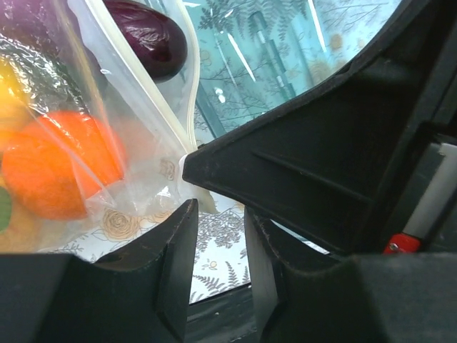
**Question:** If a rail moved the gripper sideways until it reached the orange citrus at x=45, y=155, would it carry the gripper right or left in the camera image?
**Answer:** left

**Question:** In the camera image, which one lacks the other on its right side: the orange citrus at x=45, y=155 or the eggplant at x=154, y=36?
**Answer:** the eggplant

